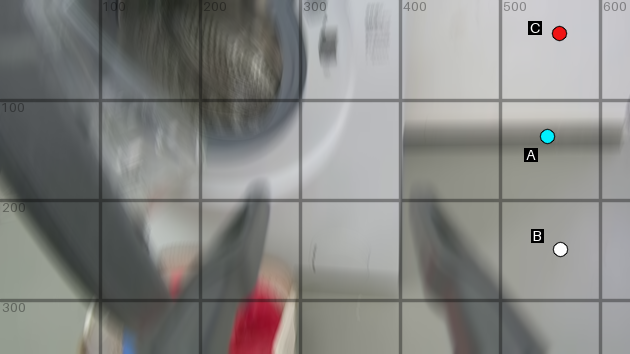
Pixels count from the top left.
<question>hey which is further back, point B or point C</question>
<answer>point C</answer>
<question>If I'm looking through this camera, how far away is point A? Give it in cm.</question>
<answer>104.6 centimeters</answer>
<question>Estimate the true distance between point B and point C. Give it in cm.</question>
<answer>57.3 centimeters</answer>
